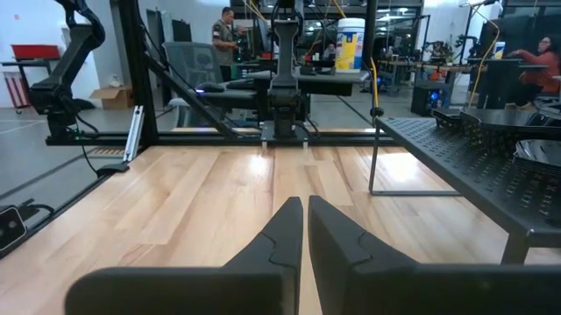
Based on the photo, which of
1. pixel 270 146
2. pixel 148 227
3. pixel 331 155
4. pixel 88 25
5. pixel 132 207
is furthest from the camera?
pixel 88 25

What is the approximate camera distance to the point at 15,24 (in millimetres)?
4378

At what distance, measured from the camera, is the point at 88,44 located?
0.824 meters

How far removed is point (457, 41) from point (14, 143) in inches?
261.98

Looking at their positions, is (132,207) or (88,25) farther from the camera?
(88,25)

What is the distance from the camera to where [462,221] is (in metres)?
0.426

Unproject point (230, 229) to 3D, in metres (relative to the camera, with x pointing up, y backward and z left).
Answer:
(-0.101, -0.408, 0.068)

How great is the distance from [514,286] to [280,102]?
2.312 ft

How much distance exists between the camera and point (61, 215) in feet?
1.444

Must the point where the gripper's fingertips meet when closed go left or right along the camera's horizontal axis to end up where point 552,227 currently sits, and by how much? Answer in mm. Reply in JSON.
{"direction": "right", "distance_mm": 165}

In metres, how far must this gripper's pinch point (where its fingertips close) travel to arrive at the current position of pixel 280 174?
0.479

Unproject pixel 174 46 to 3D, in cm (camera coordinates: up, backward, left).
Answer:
(72.7, -182.5, 66.5)

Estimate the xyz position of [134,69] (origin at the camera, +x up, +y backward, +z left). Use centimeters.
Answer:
(21.9, -69.0, 35.0)

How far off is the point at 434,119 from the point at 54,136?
0.903 metres

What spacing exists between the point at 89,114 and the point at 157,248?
6183 mm

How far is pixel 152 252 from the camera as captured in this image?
0.361 metres

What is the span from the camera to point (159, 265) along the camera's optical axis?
33.8cm

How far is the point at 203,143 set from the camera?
765 millimetres

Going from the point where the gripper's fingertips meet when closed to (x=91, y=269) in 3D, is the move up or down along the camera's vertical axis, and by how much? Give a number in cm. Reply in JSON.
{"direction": "down", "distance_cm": 11.1}

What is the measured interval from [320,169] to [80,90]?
253.23 inches

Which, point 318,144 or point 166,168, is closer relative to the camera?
point 166,168

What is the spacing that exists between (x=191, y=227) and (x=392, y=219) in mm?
301

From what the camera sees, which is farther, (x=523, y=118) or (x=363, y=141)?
(x=363, y=141)

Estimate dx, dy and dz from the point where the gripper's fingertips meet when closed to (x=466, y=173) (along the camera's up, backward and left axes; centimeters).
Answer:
(0.5, -15.2, -16.4)

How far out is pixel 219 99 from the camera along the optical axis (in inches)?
47.67

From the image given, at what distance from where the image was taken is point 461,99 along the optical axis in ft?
16.153

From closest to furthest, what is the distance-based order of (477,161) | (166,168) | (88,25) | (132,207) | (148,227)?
(477,161)
(148,227)
(132,207)
(166,168)
(88,25)
